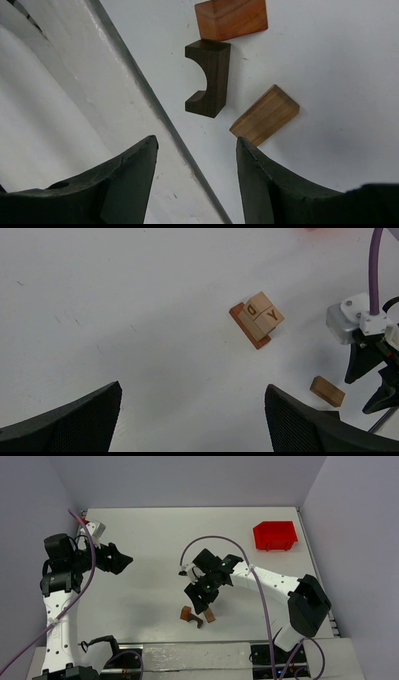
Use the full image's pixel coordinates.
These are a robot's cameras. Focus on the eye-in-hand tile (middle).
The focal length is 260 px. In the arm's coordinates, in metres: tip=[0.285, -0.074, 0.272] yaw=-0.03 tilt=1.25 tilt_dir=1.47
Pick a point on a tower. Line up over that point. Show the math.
Tower: at (257, 316)
Going straight down, the gripper lands at: (161, 429)
Error right in the image ≈ 0.141 m
Error up in the image ≈ 0.178 m
Image right, in the arm's axes = (cos(yaw), sin(yaw)) = (cos(-0.03), sin(-0.03)) = (1.000, -0.030)
Image up, in the arm's axes = (-sin(yaw), cos(yaw)) = (0.030, 1.000)
Move = error right × image right + error up × image up = 0.141 × (1.000, -0.030) + 0.178 × (0.030, 1.000) = (0.146, 0.174) m
New position = tip + move = (0.285, -0.074) + (0.146, 0.174) = (0.431, 0.100) m
Distance to move = √(0.146² + 0.174²) = 0.227 m
Already lined up (within 0.02 m)? 0.227 ≥ 0.02, so no
